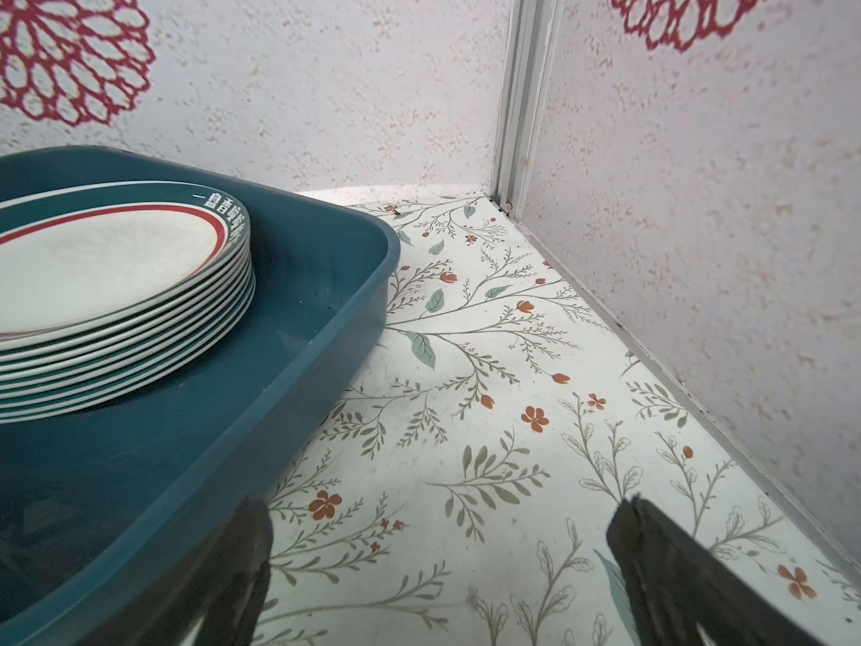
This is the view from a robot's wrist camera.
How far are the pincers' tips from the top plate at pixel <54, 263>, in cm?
About 30.0 cm
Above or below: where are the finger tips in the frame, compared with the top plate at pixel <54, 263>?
Below
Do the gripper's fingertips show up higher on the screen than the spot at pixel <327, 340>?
No
